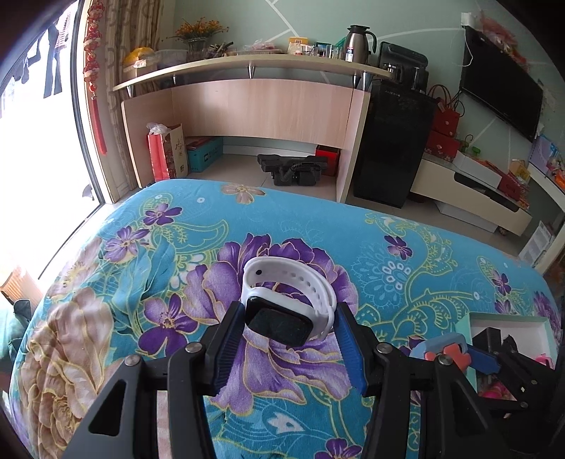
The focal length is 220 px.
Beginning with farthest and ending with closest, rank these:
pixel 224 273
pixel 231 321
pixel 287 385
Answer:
pixel 224 273 > pixel 287 385 > pixel 231 321

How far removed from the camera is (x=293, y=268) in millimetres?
137

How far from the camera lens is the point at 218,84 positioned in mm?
1019

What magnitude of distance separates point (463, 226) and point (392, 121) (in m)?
0.93

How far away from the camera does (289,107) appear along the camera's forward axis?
1.09 metres

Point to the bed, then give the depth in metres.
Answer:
(424,247), 0.291 metres

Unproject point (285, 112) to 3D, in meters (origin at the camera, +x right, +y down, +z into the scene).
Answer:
(-0.005, -0.814, 1.114)

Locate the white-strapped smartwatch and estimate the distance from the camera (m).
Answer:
(283, 307), 0.101 m

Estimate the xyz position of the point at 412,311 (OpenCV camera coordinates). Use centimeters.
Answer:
(15.0, 7.4, 22.1)

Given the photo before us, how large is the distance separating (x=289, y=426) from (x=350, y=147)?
99.2 centimetres

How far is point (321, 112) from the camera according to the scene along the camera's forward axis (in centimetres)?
107.3

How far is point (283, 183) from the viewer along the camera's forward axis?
3.864 feet

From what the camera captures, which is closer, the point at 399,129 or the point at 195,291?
the point at 195,291

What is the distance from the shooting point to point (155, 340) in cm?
17.3

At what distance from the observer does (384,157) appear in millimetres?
1023

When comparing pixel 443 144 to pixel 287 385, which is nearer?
pixel 287 385

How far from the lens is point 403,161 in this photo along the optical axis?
3.302ft

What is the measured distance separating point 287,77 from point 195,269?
4.757 ft

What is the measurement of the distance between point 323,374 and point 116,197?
1516mm
